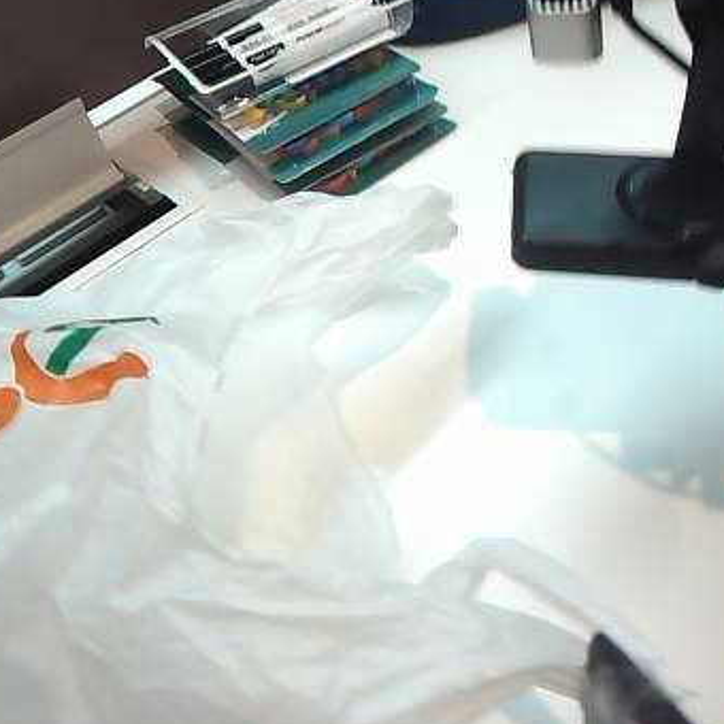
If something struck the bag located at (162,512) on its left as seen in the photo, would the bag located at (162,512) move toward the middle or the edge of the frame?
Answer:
the middle
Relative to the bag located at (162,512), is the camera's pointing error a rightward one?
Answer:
yes
